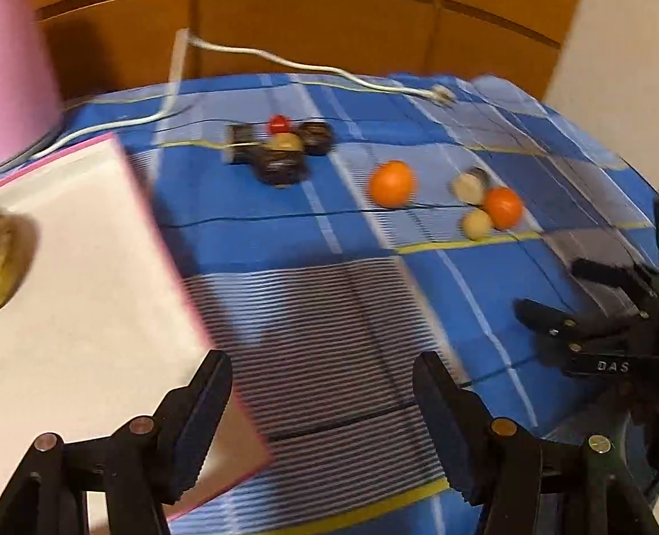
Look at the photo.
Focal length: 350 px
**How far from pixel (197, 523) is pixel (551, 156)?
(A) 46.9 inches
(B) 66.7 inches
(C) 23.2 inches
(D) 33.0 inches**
(C) 23.2 inches

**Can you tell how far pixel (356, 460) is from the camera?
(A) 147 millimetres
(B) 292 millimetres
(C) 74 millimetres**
(A) 147 millimetres

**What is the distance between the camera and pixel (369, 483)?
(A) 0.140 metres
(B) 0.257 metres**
(A) 0.140 metres

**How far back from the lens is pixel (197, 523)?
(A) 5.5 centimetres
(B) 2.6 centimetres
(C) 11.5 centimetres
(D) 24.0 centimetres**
(C) 11.5 centimetres

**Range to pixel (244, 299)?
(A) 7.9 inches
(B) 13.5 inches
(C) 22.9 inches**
(A) 7.9 inches

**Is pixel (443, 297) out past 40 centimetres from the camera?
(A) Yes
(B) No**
(B) No

